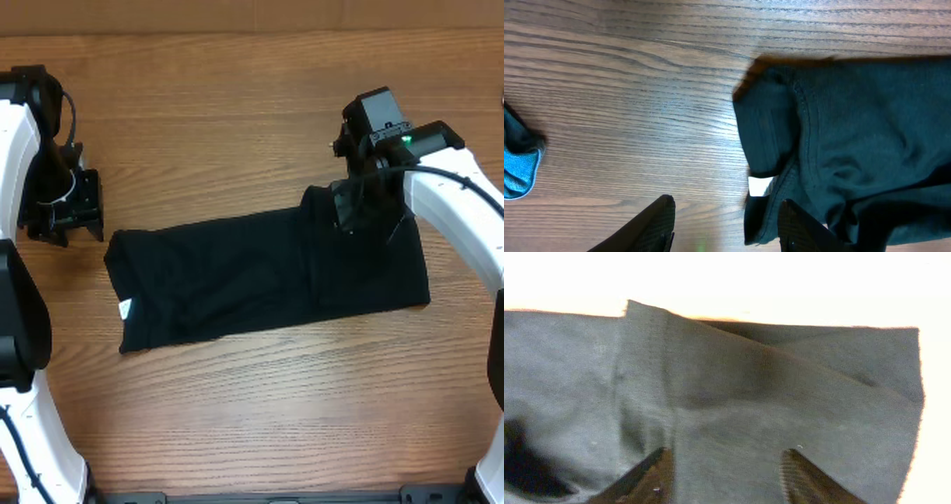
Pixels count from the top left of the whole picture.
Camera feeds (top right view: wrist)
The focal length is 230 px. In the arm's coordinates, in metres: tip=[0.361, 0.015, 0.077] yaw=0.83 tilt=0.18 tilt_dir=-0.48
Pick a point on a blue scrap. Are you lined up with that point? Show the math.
Blue scrap: pixel (518, 168)
Going straight down, the gripper lands at: (721, 103)
Offset right in the picture ≈ -0.145 m
Offset up in the picture ≈ -0.035 m
Picture right, in the arm's axes = (cos(yaw), sin(yaw)) = (cos(0.83), sin(0.83)) = (0.675, 0.738)
Picture up, in the arm's axes = (-sin(yaw), cos(yaw)) = (-0.738, 0.675)
Move = offset right × picture right + offset up × picture up = -0.145 × (0.675, 0.738) + (-0.035) × (-0.738, 0.675) = (-0.072, -0.131) m
Goal = tip + move = (0.361, 0.015) + (-0.072, -0.131) = (0.289, -0.116) m
Distance to move = √((-0.072)² + (-0.131)²) = 0.149 m
Lined up (within 0.02 m)? 0.149 ≥ 0.02, so no
